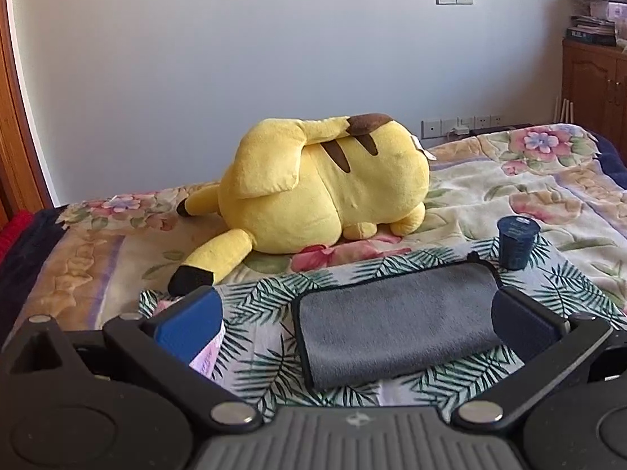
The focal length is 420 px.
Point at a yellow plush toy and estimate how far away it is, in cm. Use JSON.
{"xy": [322, 186], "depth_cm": 70.5}
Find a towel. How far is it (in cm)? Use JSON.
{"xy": [395, 319], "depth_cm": 52.0}
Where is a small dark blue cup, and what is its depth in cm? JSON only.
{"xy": [516, 243], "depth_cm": 58.1}
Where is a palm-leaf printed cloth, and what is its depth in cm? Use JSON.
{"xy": [266, 304], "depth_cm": 57.0}
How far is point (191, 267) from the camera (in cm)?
59.6
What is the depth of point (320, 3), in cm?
149.1
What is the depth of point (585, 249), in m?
0.67
